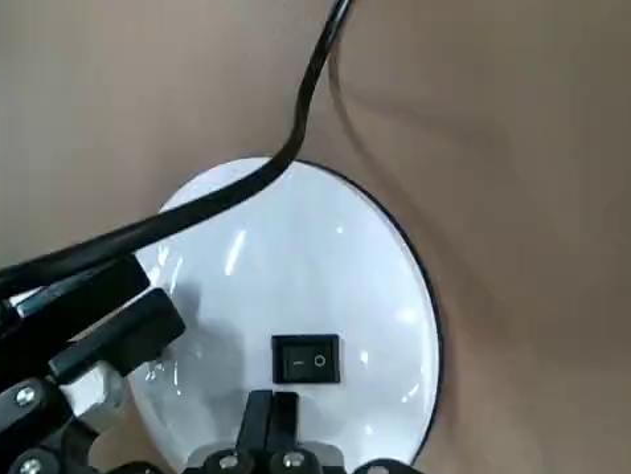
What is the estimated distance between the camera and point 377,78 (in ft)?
0.578

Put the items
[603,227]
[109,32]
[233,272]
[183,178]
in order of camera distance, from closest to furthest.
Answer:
[603,227] → [233,272] → [183,178] → [109,32]

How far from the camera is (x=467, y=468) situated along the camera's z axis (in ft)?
0.524

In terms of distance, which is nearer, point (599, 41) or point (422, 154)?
point (599, 41)

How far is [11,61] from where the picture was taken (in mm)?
286

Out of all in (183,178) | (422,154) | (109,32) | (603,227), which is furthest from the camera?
(109,32)

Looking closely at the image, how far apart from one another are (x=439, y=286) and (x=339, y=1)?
4.17 inches

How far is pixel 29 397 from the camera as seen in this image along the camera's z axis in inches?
4.98

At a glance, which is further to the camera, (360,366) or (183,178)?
(183,178)

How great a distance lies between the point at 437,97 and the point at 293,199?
2.33 inches

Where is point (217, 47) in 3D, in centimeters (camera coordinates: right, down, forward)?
(-4.1, -7.9, 21.2)

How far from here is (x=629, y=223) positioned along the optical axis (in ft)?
0.459

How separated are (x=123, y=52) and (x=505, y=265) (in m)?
0.196

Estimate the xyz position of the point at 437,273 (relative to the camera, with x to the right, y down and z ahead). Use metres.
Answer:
(0.039, 0.012, 0.165)

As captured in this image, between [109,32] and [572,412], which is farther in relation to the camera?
[109,32]

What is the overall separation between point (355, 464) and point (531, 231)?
0.094 meters

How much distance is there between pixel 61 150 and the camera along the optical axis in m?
0.262

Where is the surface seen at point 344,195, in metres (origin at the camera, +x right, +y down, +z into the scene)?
(0.010, -0.014, 0.173)

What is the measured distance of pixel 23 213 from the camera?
0.278 meters

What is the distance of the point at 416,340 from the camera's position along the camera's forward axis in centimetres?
16.1

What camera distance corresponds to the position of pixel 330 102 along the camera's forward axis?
0.607 feet
